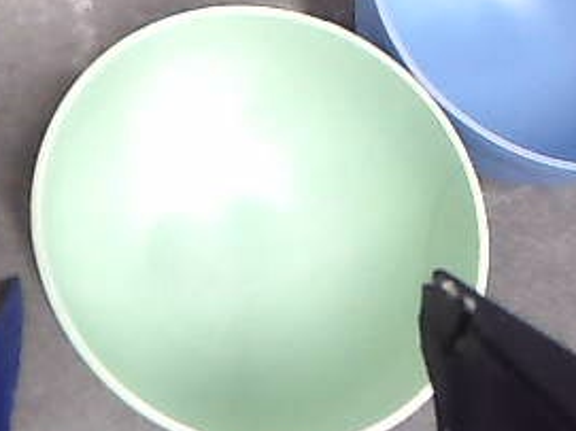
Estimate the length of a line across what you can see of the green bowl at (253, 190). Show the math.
True size ≈ 14.9 cm
Edges: (158, 423), (353, 34)
Apparent size = √((353 − 158)² + (423 − 34)²) = 435 px
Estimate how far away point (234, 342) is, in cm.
34.6
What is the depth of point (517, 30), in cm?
44.2
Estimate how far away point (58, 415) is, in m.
0.097
